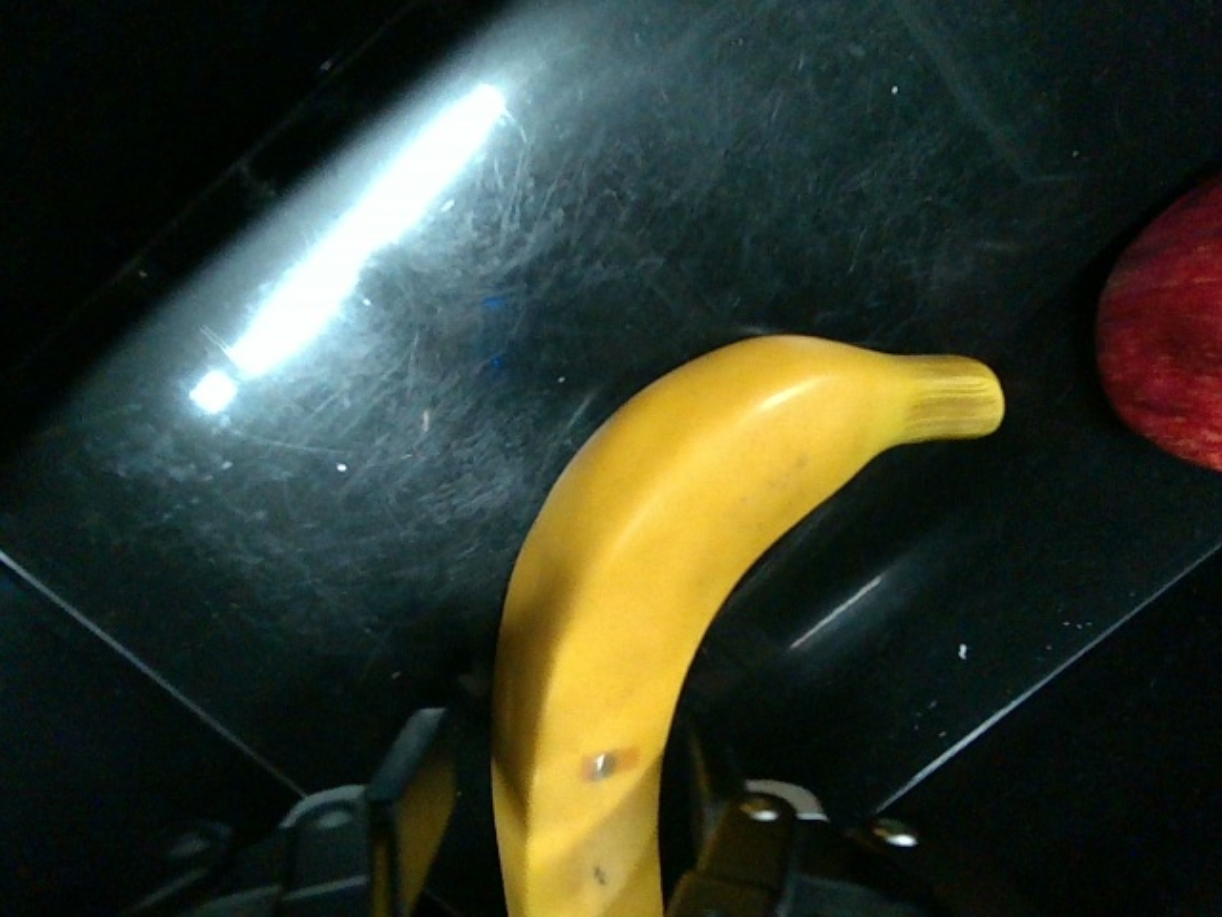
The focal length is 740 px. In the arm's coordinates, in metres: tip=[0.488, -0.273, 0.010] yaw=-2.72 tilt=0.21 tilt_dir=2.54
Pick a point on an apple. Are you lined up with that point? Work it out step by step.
Apple: at (1159, 306)
Where the gripper would land: (570, 746)
Gap right in the image ~ 0.121 m
Gap up in the image ~ 0.092 m
Image right, in the arm's axes = (cos(yaw), sin(yaw)) = (cos(-2.72), sin(-2.72)) = (-0.912, -0.409)
Image up, in the arm's axes = (-sin(yaw), cos(yaw)) = (0.409, -0.912)
Move = gap right * image right + gap up * image up = 0.121 * (-0.912, -0.409) + 0.092 * (0.409, -0.912) = (-0.073, -0.133) m
Goal = tip + move = (0.488, -0.273) + (-0.073, -0.133) = (0.415, -0.406) m
Length of the move = sqrt((-0.073)**2 + (-0.133)**2) = 0.152 m
Lined up (within 0.02 m)? 0.152 >= 0.02, so no
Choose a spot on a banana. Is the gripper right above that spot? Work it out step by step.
Banana: at (739, 440)
Where the gripper would land: (570, 746)
Gap right in the image ~ 0.032 m
Gap up in the image ~ 0.072 m
Image right, in the arm's axes = (cos(yaw), sin(yaw)) = (cos(-2.72), sin(-2.72)) = (-0.912, -0.409)
Image up, in the arm's axes = (-sin(yaw), cos(yaw)) = (0.409, -0.912)
Move = gap right * image right + gap up * image up = 0.032 * (-0.912, -0.409) + 0.072 * (0.409, -0.912) = (0.000, -0.079) m
Goal = tip + move = (0.488, -0.273) + (0.000, -0.079) = (0.488, -0.352) m
Length of the move = sqrt(0.000**2 + (-0.079)**2) = 0.079 m
Lined up (within 0.02 m)? 0.079 >= 0.02, so no
